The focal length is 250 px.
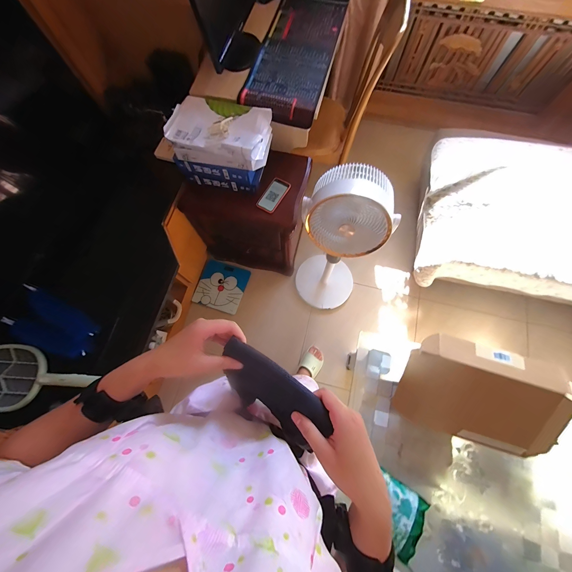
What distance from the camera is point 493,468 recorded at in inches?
33.18

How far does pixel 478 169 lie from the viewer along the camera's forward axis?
1.20 m

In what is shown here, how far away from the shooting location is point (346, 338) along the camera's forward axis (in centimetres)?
137.2

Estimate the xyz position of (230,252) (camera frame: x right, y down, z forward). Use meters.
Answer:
(-0.297, -0.182, 1.361)

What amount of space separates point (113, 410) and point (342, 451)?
29.6 cm

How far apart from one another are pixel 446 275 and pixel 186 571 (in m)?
1.32

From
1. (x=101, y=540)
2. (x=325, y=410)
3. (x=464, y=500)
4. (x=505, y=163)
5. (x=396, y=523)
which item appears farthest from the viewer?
(x=505, y=163)

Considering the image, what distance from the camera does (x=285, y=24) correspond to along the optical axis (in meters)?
1.08

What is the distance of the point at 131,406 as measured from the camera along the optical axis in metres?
0.34

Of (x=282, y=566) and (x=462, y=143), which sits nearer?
(x=282, y=566)

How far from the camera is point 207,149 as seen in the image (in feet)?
2.97

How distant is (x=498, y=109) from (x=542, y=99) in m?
0.19

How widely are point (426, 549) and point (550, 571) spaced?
0.36 m

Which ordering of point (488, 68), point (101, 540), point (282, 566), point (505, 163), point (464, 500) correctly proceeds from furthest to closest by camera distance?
point (488, 68), point (505, 163), point (464, 500), point (282, 566), point (101, 540)

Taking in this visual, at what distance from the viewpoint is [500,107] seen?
1515mm

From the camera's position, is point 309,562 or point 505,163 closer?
point 309,562

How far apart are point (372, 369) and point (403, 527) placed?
455 mm

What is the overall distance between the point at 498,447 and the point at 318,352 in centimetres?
74.8

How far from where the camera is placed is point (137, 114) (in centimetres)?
117.6

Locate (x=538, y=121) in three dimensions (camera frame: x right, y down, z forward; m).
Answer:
(1.525, -0.998, 1.530)

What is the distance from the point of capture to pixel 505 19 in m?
1.21

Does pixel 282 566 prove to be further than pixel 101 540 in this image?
Yes

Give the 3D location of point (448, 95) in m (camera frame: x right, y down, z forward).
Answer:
(0.998, -1.168, 1.551)
